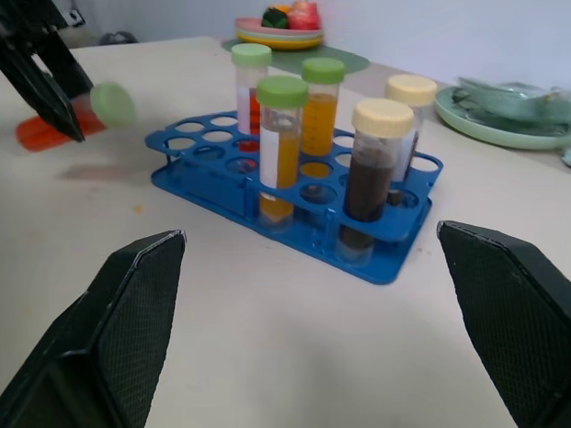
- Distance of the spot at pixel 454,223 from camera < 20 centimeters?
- yes
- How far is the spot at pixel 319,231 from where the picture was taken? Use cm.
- 29.4 centimeters
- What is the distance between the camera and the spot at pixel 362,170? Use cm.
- 22.6 centimeters
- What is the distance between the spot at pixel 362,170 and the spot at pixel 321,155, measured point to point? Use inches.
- 3.7 inches
